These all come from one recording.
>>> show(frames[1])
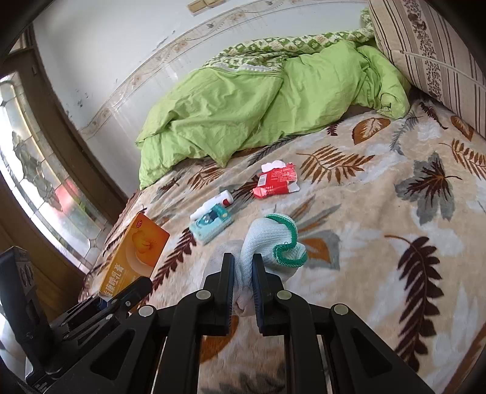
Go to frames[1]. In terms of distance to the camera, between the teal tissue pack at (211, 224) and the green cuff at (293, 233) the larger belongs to the teal tissue pack.
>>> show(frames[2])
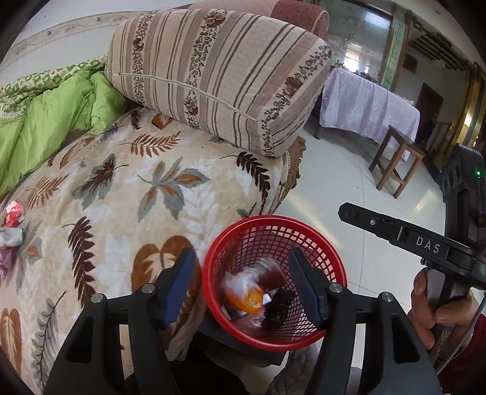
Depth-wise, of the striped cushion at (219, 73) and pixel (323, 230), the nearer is the striped cushion at (219, 73).
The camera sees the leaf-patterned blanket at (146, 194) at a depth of 0.307 metres.
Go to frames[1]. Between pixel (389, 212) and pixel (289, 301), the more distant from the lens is pixel (389, 212).
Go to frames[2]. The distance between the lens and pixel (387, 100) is 1.087 metres.
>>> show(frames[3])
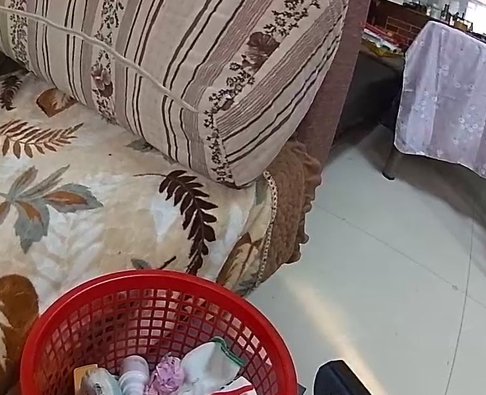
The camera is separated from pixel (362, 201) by 1.554 metres.
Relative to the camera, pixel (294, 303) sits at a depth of 0.990 metres.
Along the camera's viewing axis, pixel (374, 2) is 2.692 metres out.
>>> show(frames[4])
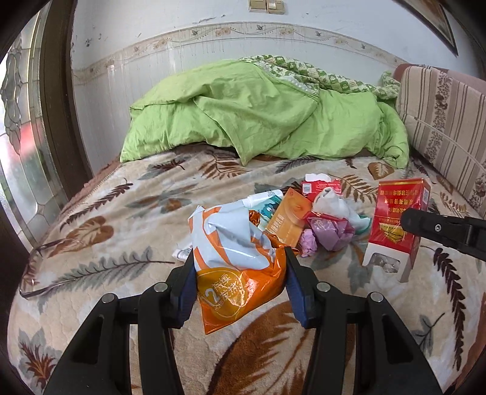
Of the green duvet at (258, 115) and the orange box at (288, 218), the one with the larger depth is the green duvet.
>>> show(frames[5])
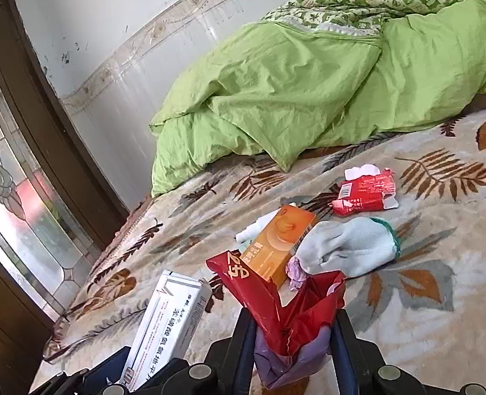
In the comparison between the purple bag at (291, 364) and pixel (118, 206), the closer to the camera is the purple bag at (291, 364).
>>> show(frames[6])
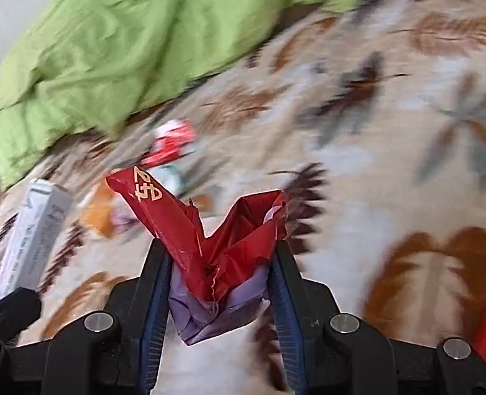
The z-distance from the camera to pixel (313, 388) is 0.068 metres.
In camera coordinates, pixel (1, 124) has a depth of 0.874 metres.
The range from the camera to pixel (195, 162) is 0.542 metres.
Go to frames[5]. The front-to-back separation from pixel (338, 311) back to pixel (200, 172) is 0.676 metres.
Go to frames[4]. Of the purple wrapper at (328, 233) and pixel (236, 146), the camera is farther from pixel (236, 146).
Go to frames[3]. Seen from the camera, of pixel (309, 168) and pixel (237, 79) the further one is pixel (309, 168).
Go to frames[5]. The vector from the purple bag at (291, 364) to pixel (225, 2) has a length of 0.996 metres.
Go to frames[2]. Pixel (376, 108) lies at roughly 1.186 metres from the camera.
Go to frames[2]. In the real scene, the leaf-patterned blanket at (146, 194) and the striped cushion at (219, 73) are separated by 0.305 metres, point to point.
